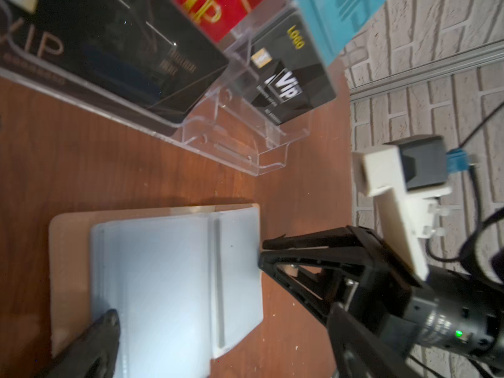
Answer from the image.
Prompt: Lining up with the red VIP card @ <216, 16> — what's the left/right and up/down move for the gripper (inches)?
Response: Left 0.1 inches and up 4.5 inches.

Prompt: how far forward must the claw go to be level with the red VIP card @ <216, 16>
(in inches)
Response: 2.8 inches.

